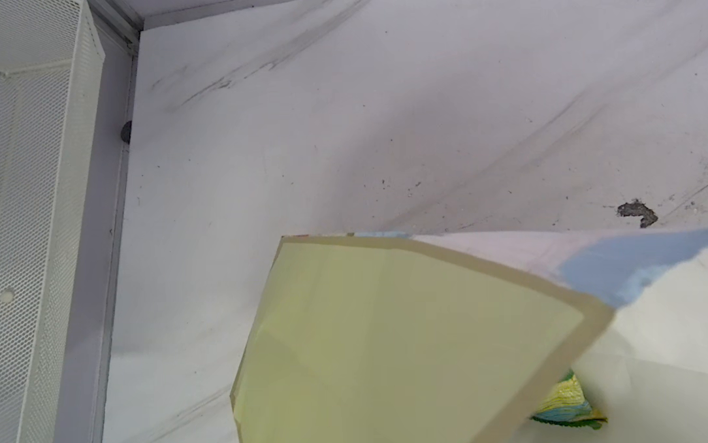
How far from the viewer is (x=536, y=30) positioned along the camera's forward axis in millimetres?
444

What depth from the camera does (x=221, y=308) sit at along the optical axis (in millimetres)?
455

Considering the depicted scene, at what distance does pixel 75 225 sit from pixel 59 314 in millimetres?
62

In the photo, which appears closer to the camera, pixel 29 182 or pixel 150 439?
pixel 29 182

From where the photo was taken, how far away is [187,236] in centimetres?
48.8

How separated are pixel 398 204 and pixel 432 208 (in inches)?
1.36

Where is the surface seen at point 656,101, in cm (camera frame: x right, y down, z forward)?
(27.9, -10.2, 39.5)

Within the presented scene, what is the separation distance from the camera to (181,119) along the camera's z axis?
53.1 cm

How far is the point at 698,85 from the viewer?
0.389 meters

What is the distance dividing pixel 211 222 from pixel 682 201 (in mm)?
454

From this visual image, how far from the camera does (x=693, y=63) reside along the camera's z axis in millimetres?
395

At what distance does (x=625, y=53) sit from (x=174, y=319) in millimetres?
510

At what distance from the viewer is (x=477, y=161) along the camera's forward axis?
16.72 inches

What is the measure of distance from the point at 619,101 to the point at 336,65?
0.287 m

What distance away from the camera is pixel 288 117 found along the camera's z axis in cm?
49.4

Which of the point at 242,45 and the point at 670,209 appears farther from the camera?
the point at 242,45

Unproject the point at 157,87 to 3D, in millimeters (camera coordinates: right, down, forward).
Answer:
(-232, -146, 554)

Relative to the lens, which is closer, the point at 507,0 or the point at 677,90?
the point at 677,90

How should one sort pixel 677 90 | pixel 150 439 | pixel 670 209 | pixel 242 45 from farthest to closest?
pixel 242 45 → pixel 150 439 → pixel 677 90 → pixel 670 209

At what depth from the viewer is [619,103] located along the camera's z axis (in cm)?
40.3

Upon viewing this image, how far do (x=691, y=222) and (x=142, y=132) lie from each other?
0.574 meters

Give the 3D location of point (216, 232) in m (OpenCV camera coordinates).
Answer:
(-0.144, 0.012, 0.480)

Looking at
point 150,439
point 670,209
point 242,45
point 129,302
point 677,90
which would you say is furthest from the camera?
point 242,45
